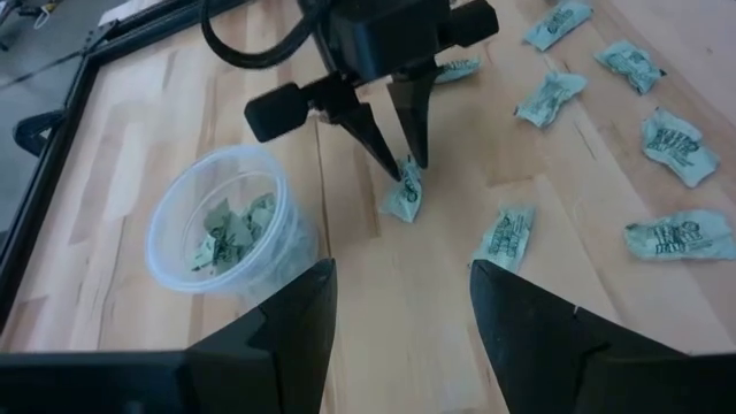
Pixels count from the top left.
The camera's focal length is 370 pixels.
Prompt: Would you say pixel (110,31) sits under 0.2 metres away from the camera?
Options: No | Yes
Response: No

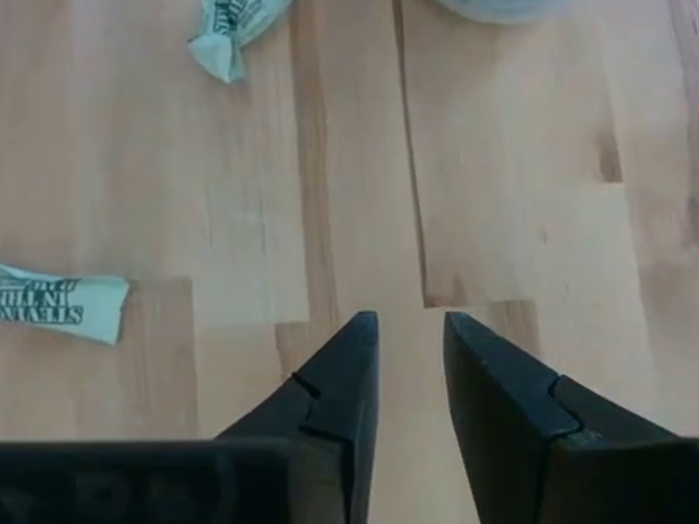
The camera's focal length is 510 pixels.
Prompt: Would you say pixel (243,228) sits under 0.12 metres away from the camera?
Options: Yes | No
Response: No

